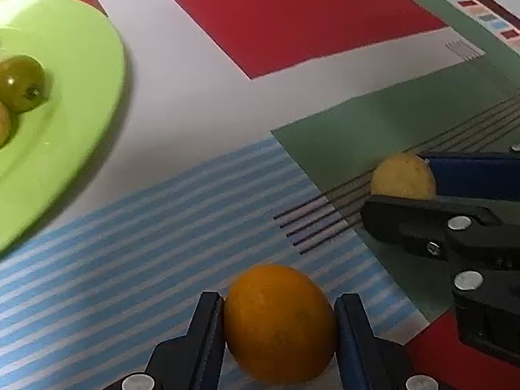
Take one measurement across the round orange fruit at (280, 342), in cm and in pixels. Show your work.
Real span ≈ 3.4 cm
Edges: (280, 265), (280, 386)
Span in the image = 386 - 265 = 121 px
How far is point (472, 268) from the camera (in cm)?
10.7
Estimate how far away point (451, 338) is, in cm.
14.6
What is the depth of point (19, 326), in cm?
12.7
